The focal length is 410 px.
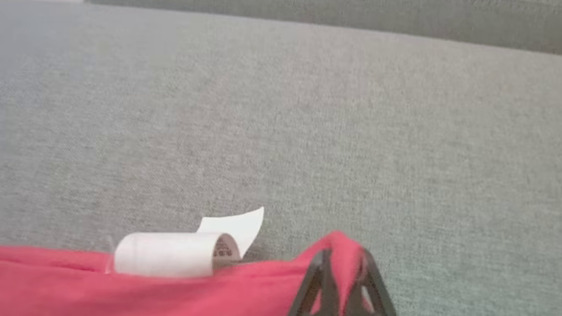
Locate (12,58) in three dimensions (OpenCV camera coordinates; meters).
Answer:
(-0.144, -0.053, 0.252)

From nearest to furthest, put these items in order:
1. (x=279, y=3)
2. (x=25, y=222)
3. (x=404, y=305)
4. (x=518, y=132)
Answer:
1. (x=404, y=305)
2. (x=25, y=222)
3. (x=518, y=132)
4. (x=279, y=3)

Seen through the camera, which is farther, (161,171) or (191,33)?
(191,33)

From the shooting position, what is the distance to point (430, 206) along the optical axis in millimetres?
171

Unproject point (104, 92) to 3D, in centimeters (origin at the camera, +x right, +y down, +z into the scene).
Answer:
(-8.7, -3.1, 22.7)

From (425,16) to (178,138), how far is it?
280 millimetres

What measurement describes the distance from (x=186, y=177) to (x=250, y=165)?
27 millimetres

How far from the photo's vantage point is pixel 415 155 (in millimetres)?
191

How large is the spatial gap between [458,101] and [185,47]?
0.158 meters

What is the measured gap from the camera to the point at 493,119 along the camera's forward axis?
0.687ft

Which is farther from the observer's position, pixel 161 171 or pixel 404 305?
pixel 161 171

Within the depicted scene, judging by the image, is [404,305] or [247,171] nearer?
[404,305]

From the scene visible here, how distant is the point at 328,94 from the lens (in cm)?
22.4

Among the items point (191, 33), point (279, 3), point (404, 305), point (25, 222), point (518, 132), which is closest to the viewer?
point (404, 305)

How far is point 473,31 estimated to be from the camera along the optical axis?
37.9 centimetres

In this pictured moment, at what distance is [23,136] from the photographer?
0.206 m

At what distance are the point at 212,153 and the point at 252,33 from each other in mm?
109

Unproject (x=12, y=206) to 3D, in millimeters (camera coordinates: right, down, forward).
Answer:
(-108, 20, 178)

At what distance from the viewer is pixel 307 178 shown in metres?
0.183

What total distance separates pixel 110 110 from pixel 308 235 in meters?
0.118

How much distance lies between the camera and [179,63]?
9.65 inches

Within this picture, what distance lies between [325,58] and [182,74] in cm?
8.0

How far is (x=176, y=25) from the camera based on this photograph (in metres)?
0.281
